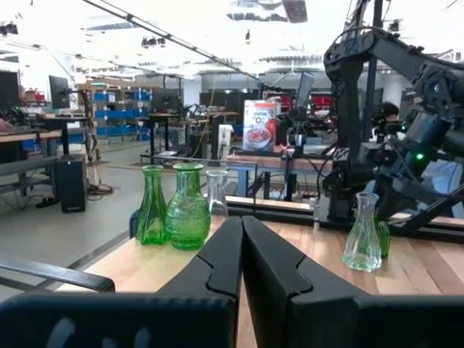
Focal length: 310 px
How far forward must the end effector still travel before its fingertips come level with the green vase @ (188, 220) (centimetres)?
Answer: 35.2 centimetres
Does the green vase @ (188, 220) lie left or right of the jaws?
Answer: Left
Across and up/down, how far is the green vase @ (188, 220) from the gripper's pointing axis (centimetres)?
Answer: Left: 5.4 centimetres, down: 18.2 centimetres
